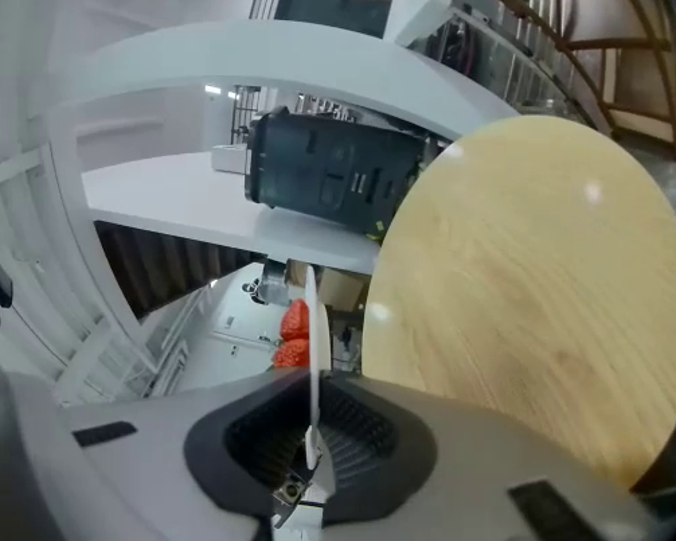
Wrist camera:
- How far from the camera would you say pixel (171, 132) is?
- ~382.3 cm
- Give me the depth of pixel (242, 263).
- ~290.2 cm
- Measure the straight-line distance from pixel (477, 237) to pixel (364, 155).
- ~87.6 cm
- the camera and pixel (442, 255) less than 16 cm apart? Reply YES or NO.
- NO
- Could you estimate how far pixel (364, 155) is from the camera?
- ~93.7 cm
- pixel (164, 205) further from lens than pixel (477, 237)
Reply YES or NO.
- YES
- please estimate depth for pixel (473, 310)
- ~23.0 cm
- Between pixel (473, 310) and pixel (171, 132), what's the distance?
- ~709.1 cm
